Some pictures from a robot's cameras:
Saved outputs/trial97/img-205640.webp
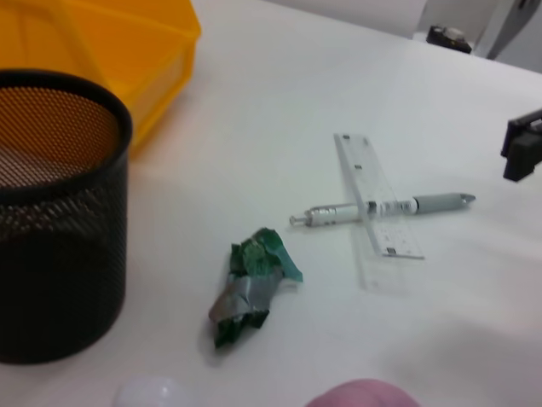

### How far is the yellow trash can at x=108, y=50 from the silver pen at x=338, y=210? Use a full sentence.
The distance separating the yellow trash can at x=108, y=50 and the silver pen at x=338, y=210 is roughly 9 inches.

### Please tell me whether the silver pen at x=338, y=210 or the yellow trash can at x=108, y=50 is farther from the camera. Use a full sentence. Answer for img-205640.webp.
Between the silver pen at x=338, y=210 and the yellow trash can at x=108, y=50, the one lying at greater depth is the yellow trash can.

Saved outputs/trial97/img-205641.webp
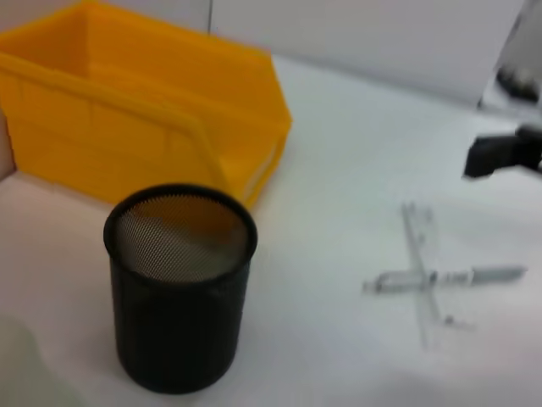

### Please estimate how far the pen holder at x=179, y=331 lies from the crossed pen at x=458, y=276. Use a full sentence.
The Euclidean distance from the pen holder at x=179, y=331 to the crossed pen at x=458, y=276 measures 10 inches.

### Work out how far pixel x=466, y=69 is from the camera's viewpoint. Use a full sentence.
Pixel x=466, y=69 appears at a camera distance of 27 inches.

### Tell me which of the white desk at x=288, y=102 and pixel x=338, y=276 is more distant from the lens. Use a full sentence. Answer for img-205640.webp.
Depth comparison of the white desk at x=288, y=102 and pixel x=338, y=276: the farther is the white desk at x=288, y=102.

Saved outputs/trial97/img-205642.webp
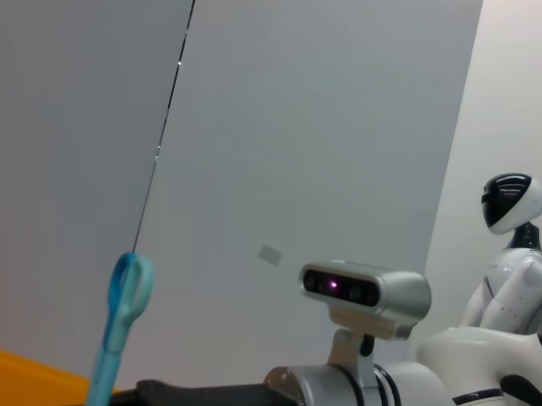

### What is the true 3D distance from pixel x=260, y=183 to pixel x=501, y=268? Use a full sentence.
Between pixel x=260, y=183 and pixel x=501, y=268, the distance is 53 inches.

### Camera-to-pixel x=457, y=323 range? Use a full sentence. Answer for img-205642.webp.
The z-distance from the camera to pixel x=457, y=323 is 98 inches.

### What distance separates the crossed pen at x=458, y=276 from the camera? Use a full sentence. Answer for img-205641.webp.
The crossed pen at x=458, y=276 sits 17 inches from the camera.

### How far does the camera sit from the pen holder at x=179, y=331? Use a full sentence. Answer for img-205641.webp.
The depth of the pen holder at x=179, y=331 is 11 inches.

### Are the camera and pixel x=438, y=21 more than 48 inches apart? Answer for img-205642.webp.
no

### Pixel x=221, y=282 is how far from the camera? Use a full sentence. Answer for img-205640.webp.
The image puts pixel x=221, y=282 at a depth of 11 inches.

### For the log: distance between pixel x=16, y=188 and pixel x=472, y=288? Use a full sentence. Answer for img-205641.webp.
The straight-line distance between pixel x=16, y=188 and pixel x=472, y=288 is 15 inches.

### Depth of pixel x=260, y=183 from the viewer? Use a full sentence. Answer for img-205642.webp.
Pixel x=260, y=183 appears at a camera distance of 33 inches.

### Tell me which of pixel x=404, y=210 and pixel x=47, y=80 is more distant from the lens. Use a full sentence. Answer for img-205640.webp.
When pixel x=404, y=210 and pixel x=47, y=80 are compared by camera distance, the farther is pixel x=404, y=210.

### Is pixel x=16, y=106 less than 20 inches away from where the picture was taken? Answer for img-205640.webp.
yes

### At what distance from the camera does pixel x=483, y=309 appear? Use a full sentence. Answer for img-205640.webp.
Judging by eye, pixel x=483, y=309 is 12 inches from the camera.

